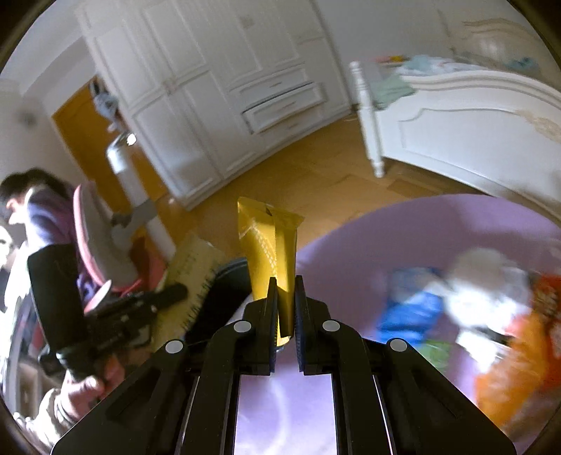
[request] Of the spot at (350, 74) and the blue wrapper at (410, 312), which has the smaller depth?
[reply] the blue wrapper at (410, 312)
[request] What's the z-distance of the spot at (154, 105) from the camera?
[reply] 129 cm
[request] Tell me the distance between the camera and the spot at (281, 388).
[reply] 17 cm
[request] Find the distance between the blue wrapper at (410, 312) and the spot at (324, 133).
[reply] 218 cm
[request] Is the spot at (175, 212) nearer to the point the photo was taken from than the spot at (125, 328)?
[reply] no
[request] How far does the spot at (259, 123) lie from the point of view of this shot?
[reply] 181 cm
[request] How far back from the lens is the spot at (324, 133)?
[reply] 203 cm
